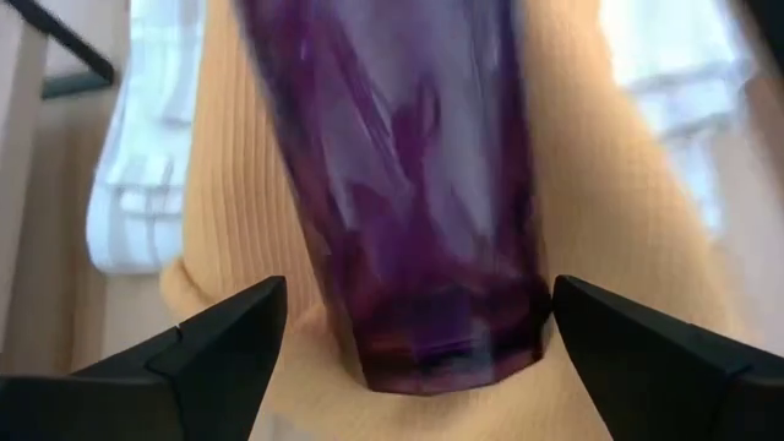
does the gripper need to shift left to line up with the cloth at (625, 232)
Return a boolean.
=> False
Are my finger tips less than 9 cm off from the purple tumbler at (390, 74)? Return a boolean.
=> True
